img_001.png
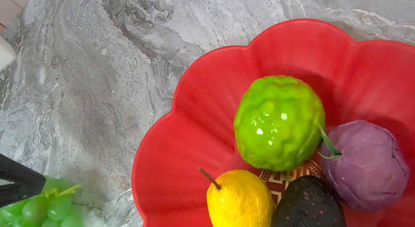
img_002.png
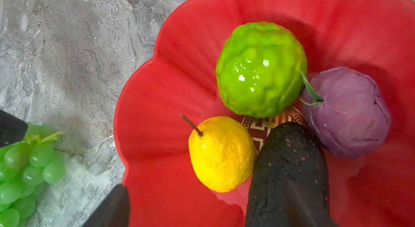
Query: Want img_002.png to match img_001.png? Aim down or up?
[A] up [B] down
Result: [A] up
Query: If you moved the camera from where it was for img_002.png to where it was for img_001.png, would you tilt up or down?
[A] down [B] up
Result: [B] up
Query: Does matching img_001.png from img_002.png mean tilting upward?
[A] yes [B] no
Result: [A] yes
